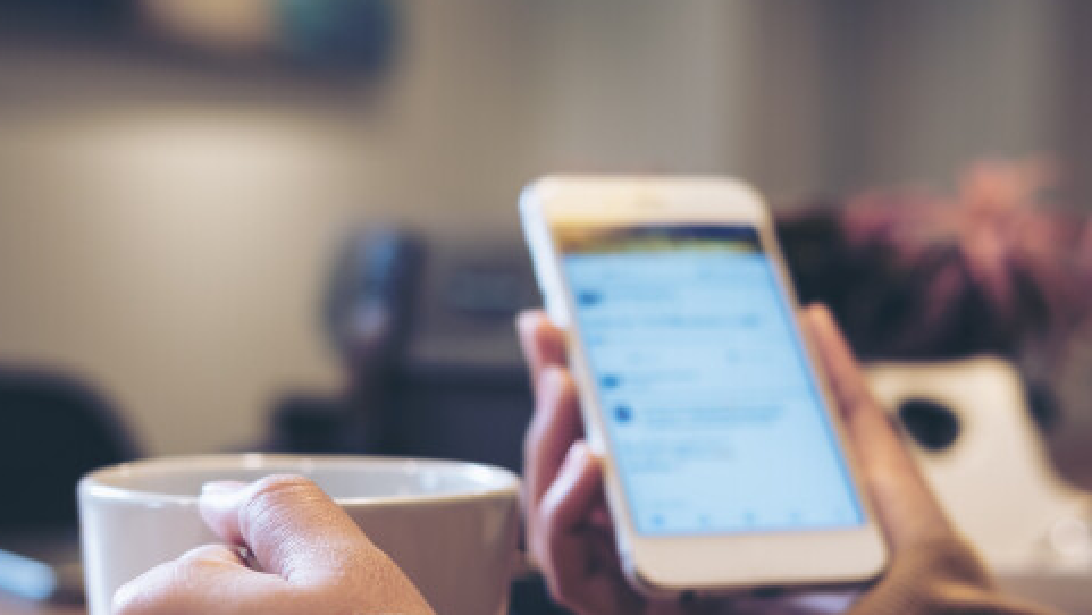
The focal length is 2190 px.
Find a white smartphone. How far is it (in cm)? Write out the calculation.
Location: (698, 386)
Opposite edges: (602, 178), (793, 586)
Span in pixels = √((793 − 602)² + (586 − 178)²) = 450 px
Actual span ≈ 12.5 cm
Distance from the camera = focal length × actual span ÷ span in pixels = 2190 × 12.5 ÷ 450 = 60.8 cm
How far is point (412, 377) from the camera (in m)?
0.78
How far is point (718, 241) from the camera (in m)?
0.64
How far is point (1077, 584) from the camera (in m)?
0.69
